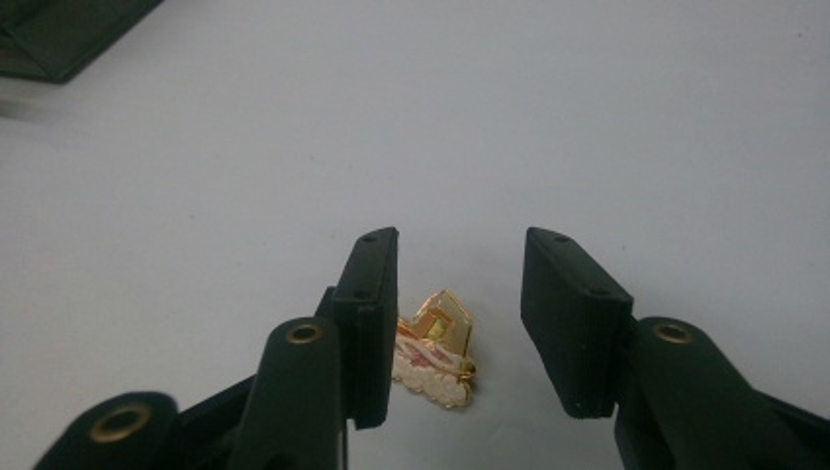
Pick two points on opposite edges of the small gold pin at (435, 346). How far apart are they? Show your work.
Physical size ≈ 3.4 cm
Opposite edges: (430, 400), (441, 293)
Apparent size = √((441 − 430)² + (400 − 293)²) = 108 px
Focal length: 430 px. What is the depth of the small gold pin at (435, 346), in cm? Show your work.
Distance = focal length × physical size ÷ apparent size = 430 × 3.4 ÷ 108 = 13.5 cm
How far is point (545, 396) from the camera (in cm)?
12.3
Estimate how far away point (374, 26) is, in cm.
25.7
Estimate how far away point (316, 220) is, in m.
0.174
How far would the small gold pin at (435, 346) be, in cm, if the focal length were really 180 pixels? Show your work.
Distance = focal length × physical size ÷ apparent size = 180 × 3.4 ÷ 108 = 5.7 cm
